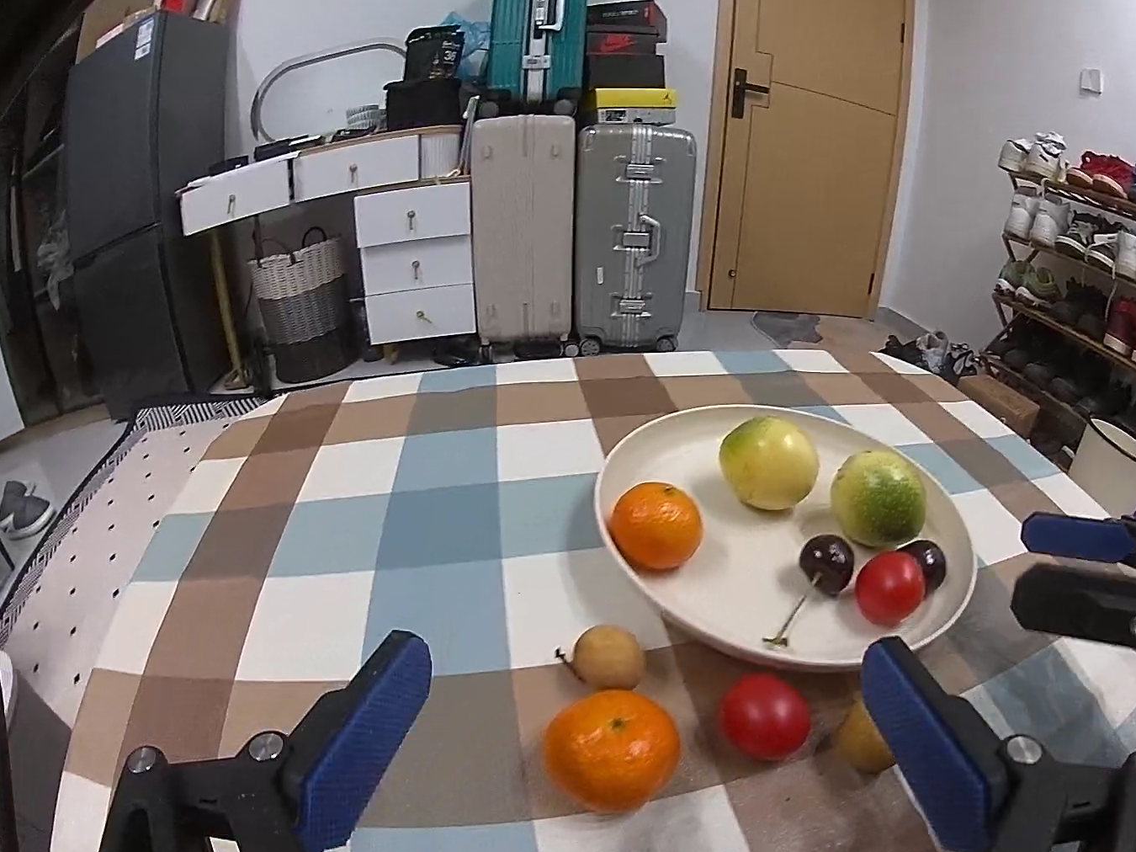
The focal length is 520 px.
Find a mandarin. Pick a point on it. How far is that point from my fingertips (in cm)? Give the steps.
Where the fingertips would meet: pixel (643, 621), depth ≈ 13.1 cm
Mandarin: pixel (655, 524), depth ≈ 25.0 cm
Forward = object depth − fingertip depth = 25.0 − 13.1 = 11.9 cm
Right of the fingertips ≈ 0.5 cm
Down from the fingertips ≈ -1.6 cm
Total distance = √(forward² + right² + down²) = √(11.9² + 0.5² + (-1.6)²) = 12.0 cm
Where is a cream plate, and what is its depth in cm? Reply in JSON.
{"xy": [725, 567], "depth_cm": 27.7}
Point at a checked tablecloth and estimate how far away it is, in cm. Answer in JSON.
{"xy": [459, 499], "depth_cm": 31.5}
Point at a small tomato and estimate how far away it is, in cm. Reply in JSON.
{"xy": [888, 588], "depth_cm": 23.2}
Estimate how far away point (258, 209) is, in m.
1.17
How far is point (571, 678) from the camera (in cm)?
21.9
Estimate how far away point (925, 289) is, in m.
2.28
